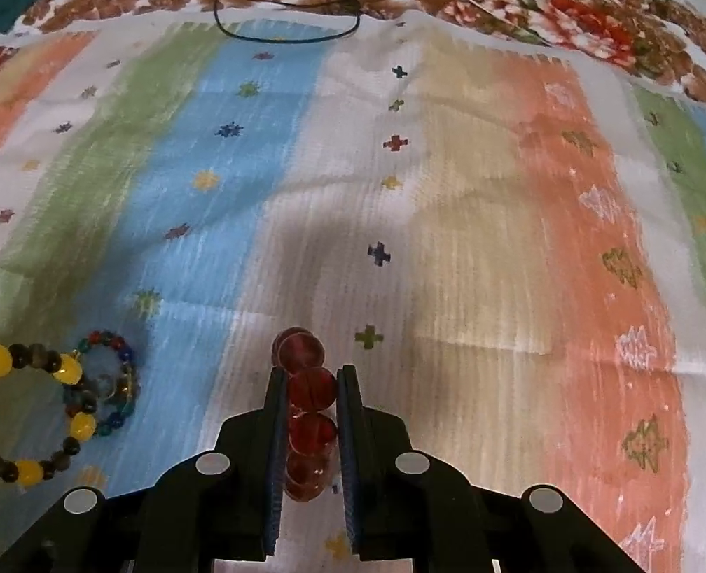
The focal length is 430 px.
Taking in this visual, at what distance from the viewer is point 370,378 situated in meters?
0.235

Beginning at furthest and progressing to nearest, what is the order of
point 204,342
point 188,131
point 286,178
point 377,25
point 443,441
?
point 377,25, point 188,131, point 286,178, point 204,342, point 443,441

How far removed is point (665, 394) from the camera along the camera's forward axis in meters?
0.236

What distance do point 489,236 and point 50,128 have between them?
0.432 metres

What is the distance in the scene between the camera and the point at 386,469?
0.265 ft

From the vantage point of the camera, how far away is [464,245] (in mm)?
286

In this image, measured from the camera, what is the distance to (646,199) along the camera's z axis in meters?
0.336

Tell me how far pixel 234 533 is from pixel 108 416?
0.198 meters

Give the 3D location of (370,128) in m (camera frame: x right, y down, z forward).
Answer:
(0.016, -0.134, 0.349)

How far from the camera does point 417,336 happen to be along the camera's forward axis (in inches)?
9.83

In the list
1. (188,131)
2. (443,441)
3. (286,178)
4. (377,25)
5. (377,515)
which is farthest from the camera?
(377,25)

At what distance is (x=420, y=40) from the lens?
419mm

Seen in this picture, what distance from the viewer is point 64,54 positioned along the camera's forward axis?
43.0 centimetres

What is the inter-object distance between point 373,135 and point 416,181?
0.215 feet

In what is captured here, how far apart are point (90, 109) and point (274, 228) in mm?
274

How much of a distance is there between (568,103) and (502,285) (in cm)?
27.5

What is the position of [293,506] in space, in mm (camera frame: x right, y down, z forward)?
(-28, 111, 197)

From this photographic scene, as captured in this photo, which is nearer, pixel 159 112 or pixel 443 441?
pixel 443 441

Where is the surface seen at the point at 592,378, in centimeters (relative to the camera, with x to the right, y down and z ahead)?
(15.3, 5.9, 24.0)

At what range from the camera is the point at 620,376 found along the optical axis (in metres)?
0.242

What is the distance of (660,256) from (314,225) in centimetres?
29.2

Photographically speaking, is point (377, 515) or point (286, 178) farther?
point (286, 178)

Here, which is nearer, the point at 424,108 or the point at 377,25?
the point at 424,108
